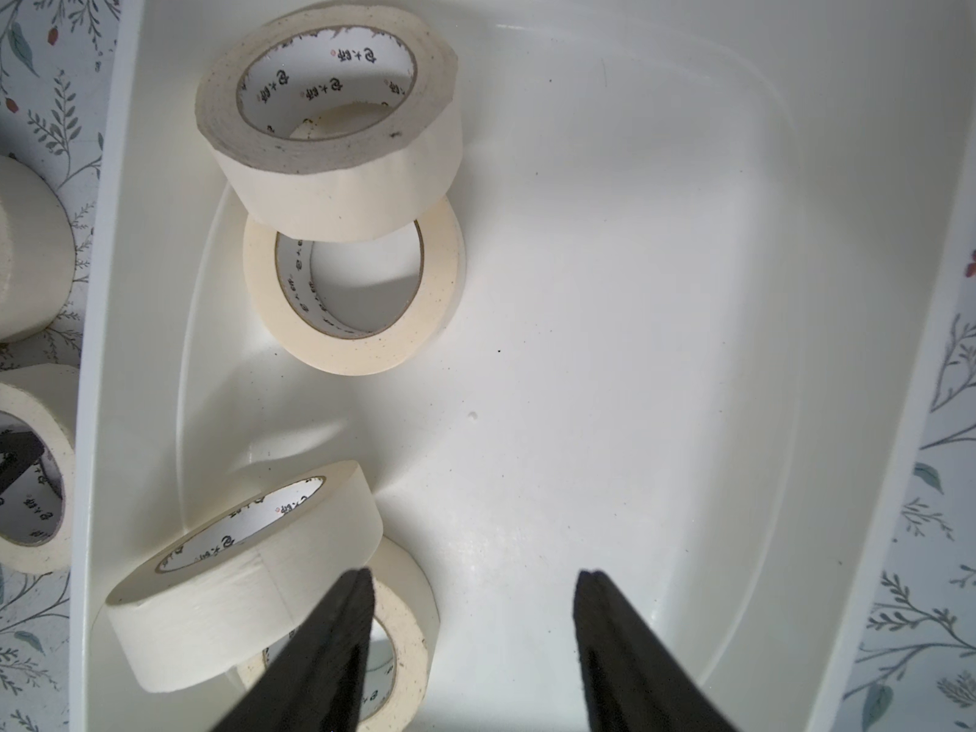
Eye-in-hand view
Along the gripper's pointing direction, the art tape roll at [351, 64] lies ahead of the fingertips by 190 millimetres.
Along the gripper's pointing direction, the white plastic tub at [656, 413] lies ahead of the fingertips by 148 millimetres.
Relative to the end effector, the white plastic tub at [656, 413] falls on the right.
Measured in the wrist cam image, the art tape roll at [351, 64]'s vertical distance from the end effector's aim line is 121 millimetres up.
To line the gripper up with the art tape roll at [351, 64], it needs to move 69 millimetres left.
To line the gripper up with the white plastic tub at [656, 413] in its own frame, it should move 105 millimetres right and 50 millimetres down.
